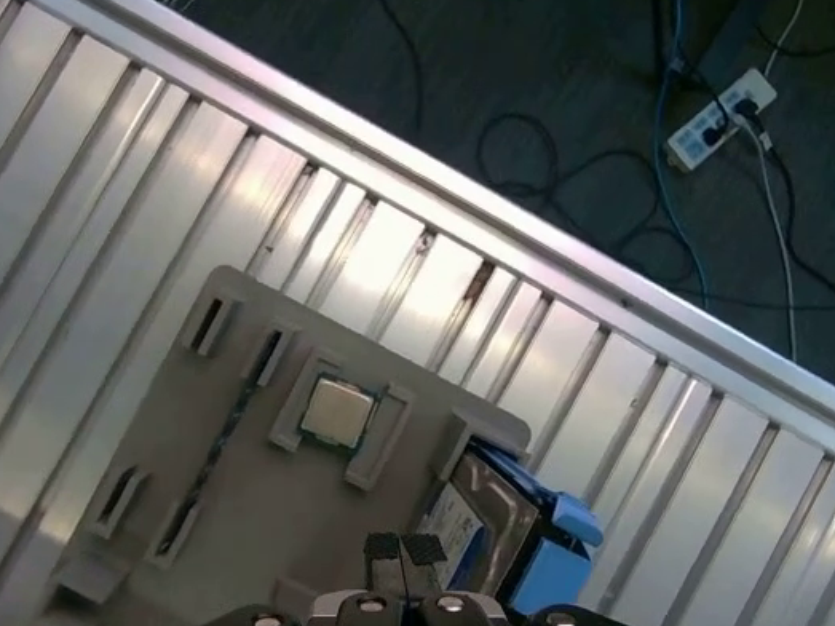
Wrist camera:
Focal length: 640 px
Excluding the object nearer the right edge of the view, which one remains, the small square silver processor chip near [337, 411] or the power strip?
The small square silver processor chip.
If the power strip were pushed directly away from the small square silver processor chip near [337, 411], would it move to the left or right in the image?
Right.
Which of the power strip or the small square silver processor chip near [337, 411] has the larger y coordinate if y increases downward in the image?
The small square silver processor chip.
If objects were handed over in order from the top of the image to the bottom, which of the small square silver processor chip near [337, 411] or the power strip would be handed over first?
The power strip.
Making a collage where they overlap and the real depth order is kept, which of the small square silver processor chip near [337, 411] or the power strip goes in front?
The small square silver processor chip.
